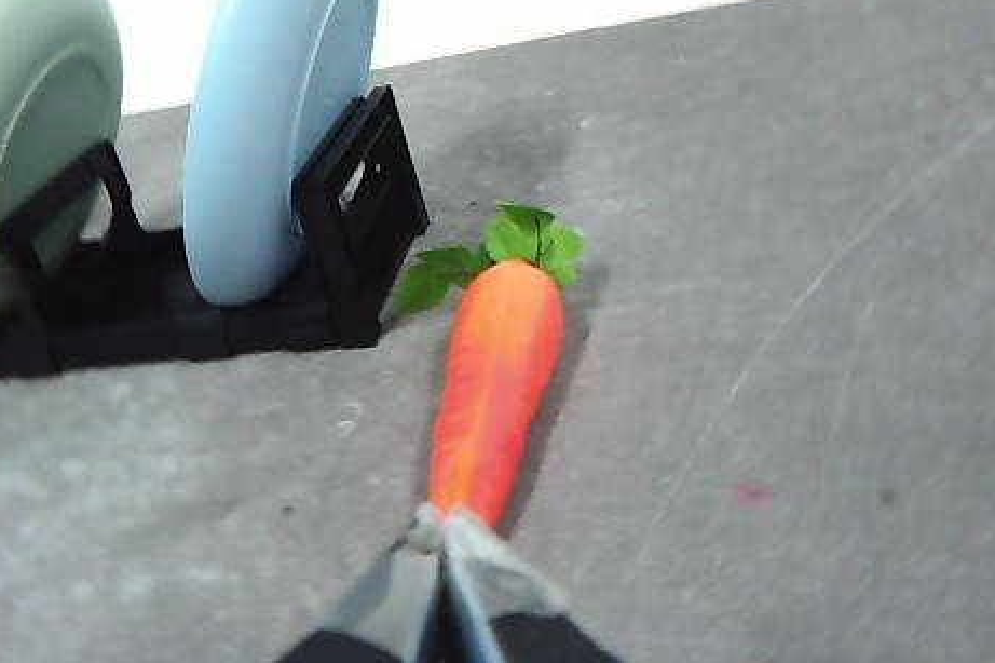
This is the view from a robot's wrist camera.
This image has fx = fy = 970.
Operator: You're looking through the wrist camera. How would you move to aim straight at the blue plate at (290, 42)? I need it in meters. Format: JSON Positive means right and up.
Robot: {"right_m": -0.054, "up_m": 0.050}
Operator: Which way is the black rack divider from the fingertips, left or right, and how far? I need it in meters. Format: JSON Use signs: + is right.
Robot: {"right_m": -0.163}
Operator: how far in front of the tool tip is the black rack divider, along the approach
I need it in meters. Format: JSON
Robot: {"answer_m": 0.355}
Operator: From the fingertips, how far forward (along the gripper axis) is the blue plate at (290, 42)? I need it in meters. Format: JSON
Robot: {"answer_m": 0.248}
